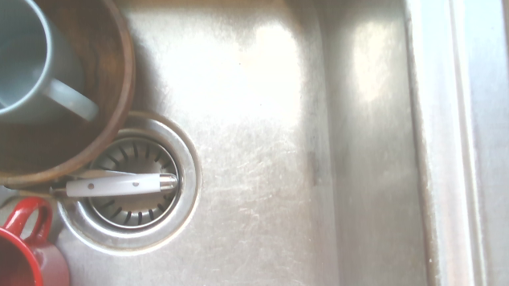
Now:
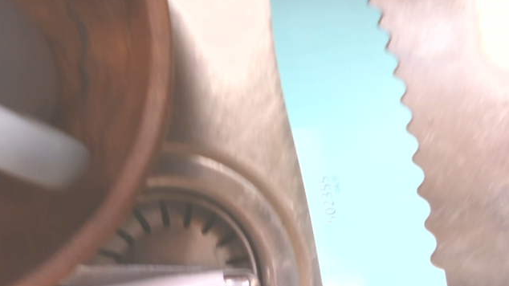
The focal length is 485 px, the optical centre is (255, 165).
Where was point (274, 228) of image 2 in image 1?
[186, 154]
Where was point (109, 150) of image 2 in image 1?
[107, 112]
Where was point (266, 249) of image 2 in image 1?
[181, 163]
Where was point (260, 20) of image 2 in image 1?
[182, 54]
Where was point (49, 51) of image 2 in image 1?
[81, 66]
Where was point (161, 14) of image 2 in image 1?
[129, 53]
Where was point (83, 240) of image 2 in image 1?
[95, 143]
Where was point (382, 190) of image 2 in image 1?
[236, 136]
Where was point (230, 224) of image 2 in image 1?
[165, 151]
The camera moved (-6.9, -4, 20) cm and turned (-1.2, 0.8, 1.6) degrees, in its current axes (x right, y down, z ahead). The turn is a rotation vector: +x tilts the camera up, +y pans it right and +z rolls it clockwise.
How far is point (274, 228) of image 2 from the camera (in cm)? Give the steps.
Same point in image 1: (186, 154)
Lens distortion: small
Corrected for the turn = (186, 154) rotated by (1.2, -0.8, -1.6) degrees = (179, 146)
Parallax in x = 179 − 274 = -95 px
Pixels from centre = 179 − 255 = -76 px
Depth = (focal length × move right − pixels from centre × move ahead) ÷ parallax = (485 × (-6.9) − (-76) × 20) ÷ (-95) = (-3346.5 − (-1520)) ÷ (-95) = -1826.5 ÷ (-95) = 19.2 cm
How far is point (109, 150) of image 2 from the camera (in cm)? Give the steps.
Same point in image 1: (107, 112)
Lens distortion: small
Corrected for the turn = (107, 112) rotated by (1.2, -0.8, -1.6) degrees = (98, 106)
Parallax in y = 106 − 150 = -44 px
Pixels from centre = 106 − 165 = -59 px
Depth = (focal length × move down − pixels from centre × move ahead) ÷ parallax = (485 × (-4) − (-59) × 20) ÷ (-44) = (-1940 − (-1180)) ÷ (-44) = -760 ÷ (-44) = 17.3 cm
